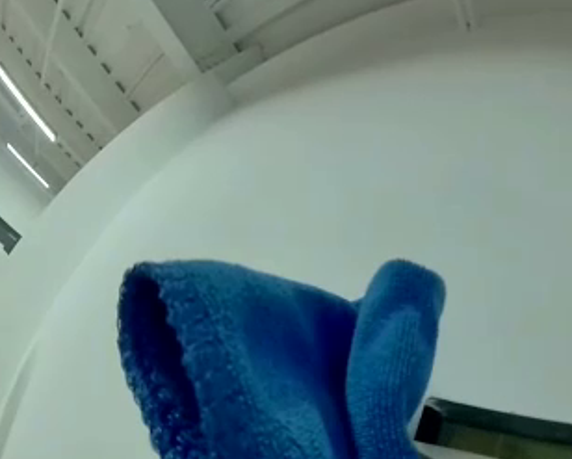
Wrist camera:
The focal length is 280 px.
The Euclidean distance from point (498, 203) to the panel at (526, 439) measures 146mm.
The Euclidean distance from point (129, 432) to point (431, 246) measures 320mm.
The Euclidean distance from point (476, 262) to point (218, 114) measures 1815mm.
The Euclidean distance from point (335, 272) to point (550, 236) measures 143mm.
